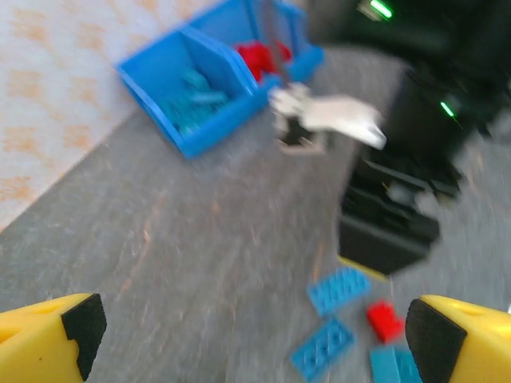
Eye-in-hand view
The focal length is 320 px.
Question: After a vertical cut through the gripper's center, which piece, left or right, should I keep to get rid of the red lego at (387, 325)?
Answer: Left.

Question: If the blue brick at (313, 358) slid a bit rightward in the camera's view, would the room between it and the gripper become larger or smaller?
Answer: Larger.

Question: Suppose the red lego at (387, 325) gets bumped rightward in the photo. Does that move it toward the centre?
Answer: No.

